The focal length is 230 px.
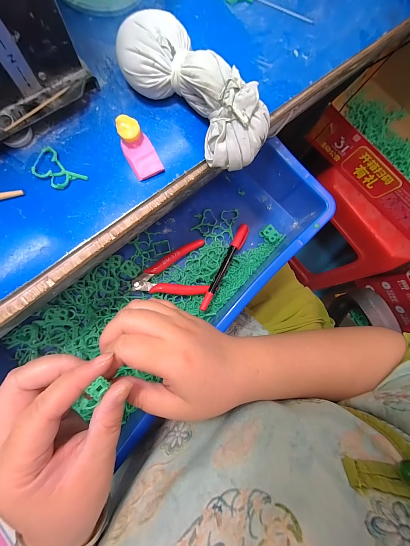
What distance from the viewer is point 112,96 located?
0.673 feet

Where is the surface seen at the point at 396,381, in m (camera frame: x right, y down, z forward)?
(0.174, 0.099, 0.211)

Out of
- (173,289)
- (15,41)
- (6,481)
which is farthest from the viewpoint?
(173,289)

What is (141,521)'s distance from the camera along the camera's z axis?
0.171 meters

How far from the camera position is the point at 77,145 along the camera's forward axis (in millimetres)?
197

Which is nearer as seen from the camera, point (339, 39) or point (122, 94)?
point (122, 94)

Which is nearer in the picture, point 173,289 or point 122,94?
point 122,94

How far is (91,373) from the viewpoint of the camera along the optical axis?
138 millimetres

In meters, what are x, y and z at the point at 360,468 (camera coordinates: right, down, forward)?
(0.094, 0.119, 0.141)

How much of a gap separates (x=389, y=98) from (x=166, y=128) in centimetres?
69.2

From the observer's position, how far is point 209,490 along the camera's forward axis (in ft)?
0.555

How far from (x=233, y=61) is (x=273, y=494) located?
35.3 cm

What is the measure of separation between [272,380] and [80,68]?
11.78 inches

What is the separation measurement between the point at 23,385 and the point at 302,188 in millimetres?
332

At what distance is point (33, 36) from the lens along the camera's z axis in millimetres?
154

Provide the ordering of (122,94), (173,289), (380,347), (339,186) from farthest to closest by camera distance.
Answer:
(339,186) > (173,289) > (380,347) > (122,94)

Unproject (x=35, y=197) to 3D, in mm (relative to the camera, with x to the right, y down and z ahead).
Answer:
(-137, -61, 187)

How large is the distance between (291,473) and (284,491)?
11 millimetres

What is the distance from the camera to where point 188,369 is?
0.501 feet

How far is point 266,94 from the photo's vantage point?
0.224 m

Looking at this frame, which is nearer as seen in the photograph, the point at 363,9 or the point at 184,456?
the point at 184,456

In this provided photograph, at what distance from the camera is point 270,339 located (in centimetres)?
21.8

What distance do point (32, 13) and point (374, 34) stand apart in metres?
0.316
